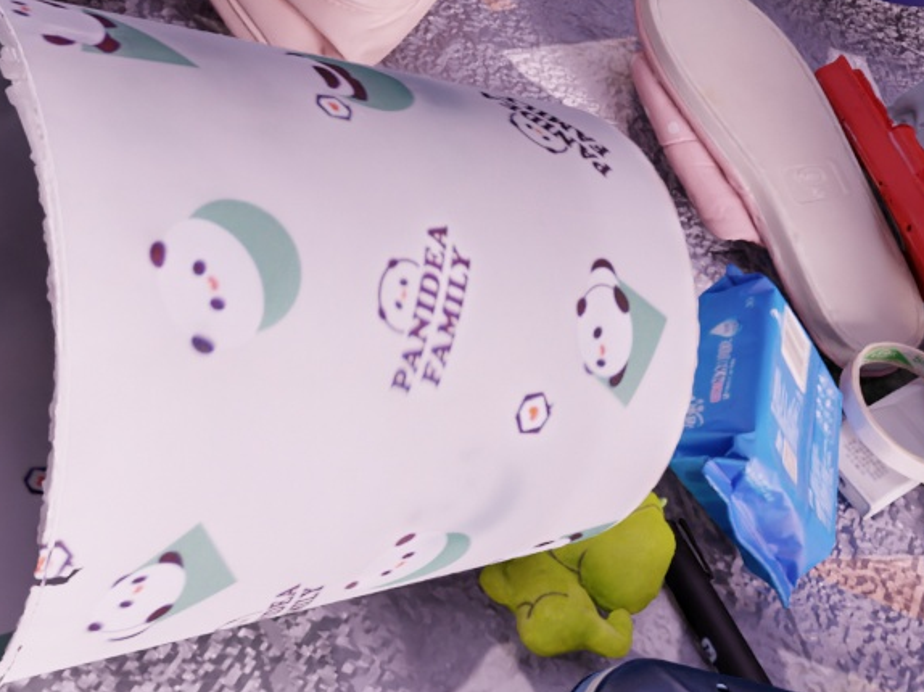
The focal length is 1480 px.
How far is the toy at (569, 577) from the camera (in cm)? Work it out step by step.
Edge pixels: (478, 583), (664, 501)
Physical size ≈ 8.8 cm
Size in pixels = √((664 - 478)² + (583 - 501)²) = 203 px
Depth = focal length · physical size / size in pixels = 1480 · 8.8 / 203 = 64.2 cm
